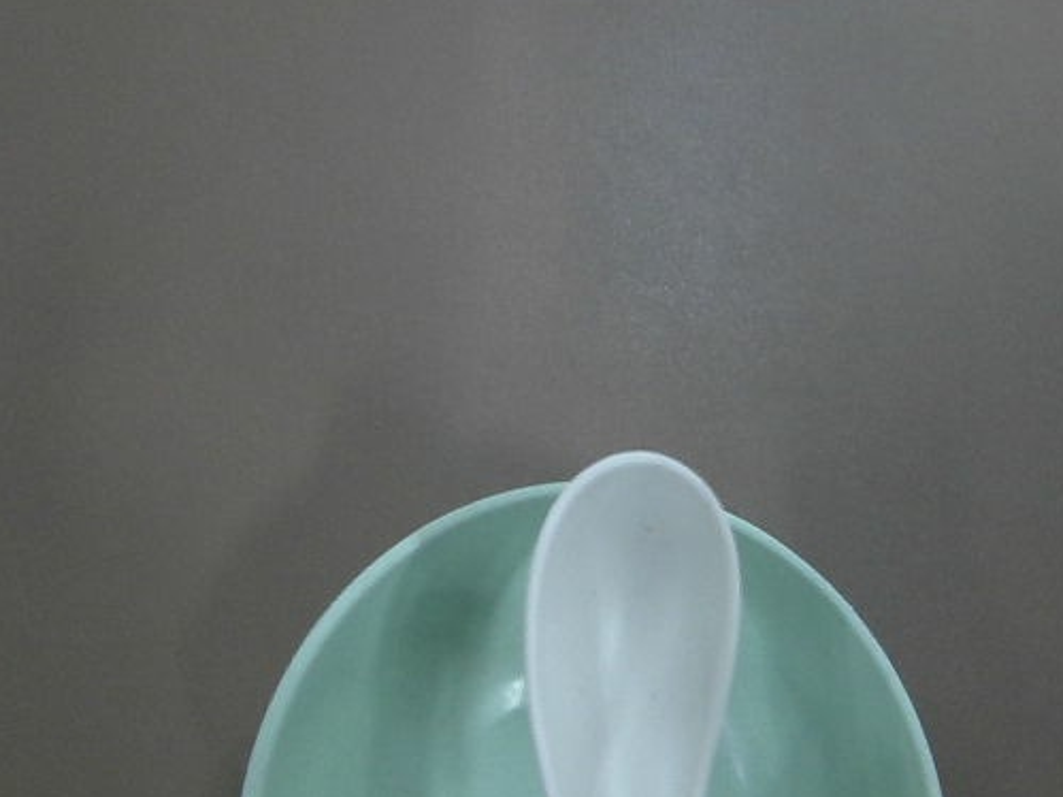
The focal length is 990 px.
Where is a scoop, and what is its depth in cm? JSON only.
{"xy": [635, 602], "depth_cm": 16.9}
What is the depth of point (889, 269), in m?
0.311
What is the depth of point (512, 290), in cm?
28.1
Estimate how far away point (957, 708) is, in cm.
26.6
